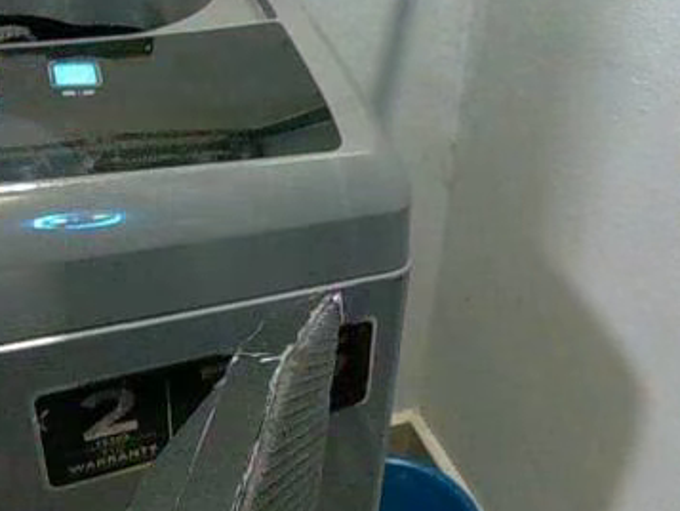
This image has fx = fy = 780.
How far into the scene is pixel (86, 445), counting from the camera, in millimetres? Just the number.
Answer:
294
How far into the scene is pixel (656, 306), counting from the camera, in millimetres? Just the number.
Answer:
666
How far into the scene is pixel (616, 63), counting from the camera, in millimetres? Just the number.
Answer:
681
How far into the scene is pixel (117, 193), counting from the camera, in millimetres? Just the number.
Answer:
265
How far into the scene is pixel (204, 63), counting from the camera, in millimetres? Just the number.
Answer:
334
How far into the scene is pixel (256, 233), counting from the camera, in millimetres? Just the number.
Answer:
277
